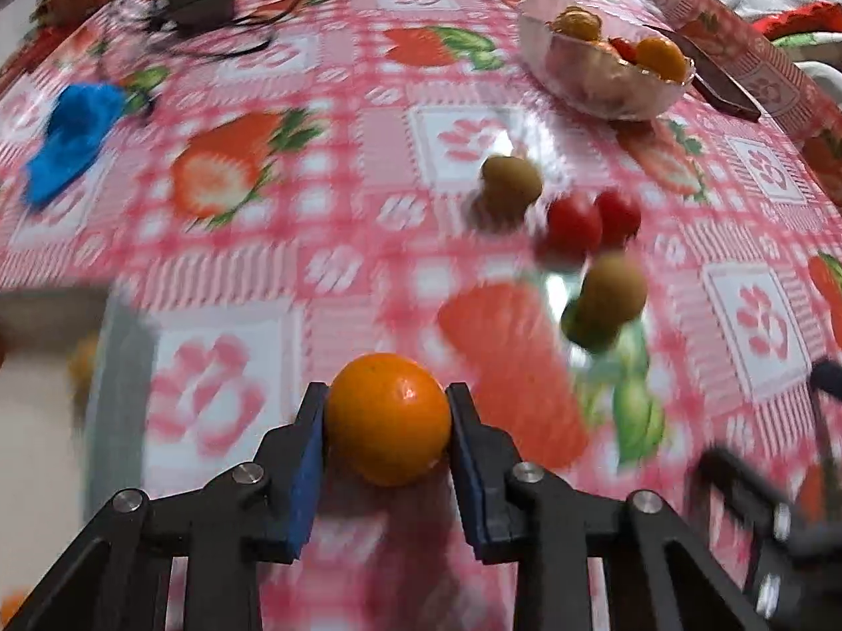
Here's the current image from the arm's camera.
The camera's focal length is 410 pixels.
Question: Suppose the orange at (387, 409) stays put and the red tomato at (620, 210) gets nudged toward it. Seen from the camera, does the red tomato at (620, 210) slide right or left?
Answer: Left.

Question: If the arm on the image's left takes whichever of the two is further left, which does it take, the red tomato at (620, 210) or the orange at (387, 409)?
Answer: The orange.

Question: Would a stick that only spans the distance from the camera to the orange at (387, 409) be long enough to touch the red tomato at (620, 210) from the camera?
Answer: No.

